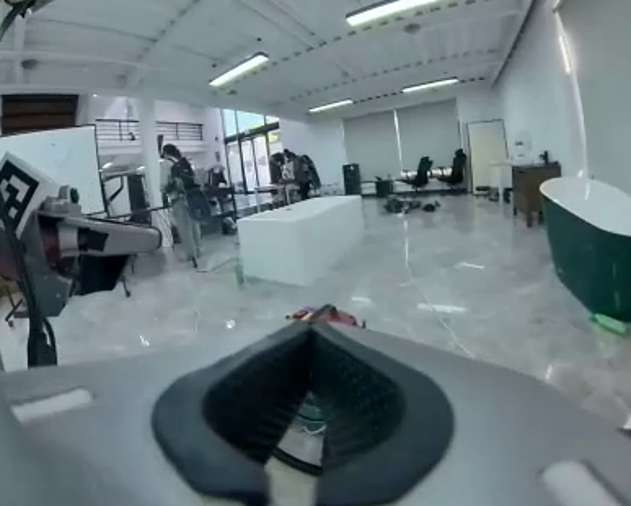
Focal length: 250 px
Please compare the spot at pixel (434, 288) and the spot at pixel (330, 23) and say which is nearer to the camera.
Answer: The spot at pixel (434, 288).
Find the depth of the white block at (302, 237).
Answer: 2.0 m.
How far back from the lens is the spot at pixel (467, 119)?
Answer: 4.3 m.
